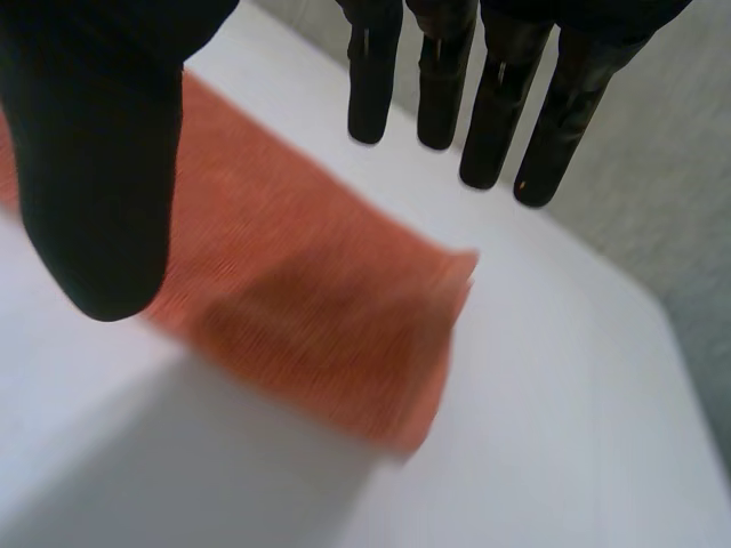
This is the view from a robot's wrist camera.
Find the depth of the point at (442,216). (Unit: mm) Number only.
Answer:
432
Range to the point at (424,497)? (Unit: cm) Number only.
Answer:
19.6
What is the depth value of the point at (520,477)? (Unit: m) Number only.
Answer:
0.233
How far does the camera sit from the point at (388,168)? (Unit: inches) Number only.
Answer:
17.8
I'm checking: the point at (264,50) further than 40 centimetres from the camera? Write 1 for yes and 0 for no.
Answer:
1
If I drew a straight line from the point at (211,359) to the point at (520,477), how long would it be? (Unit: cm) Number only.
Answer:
16.8
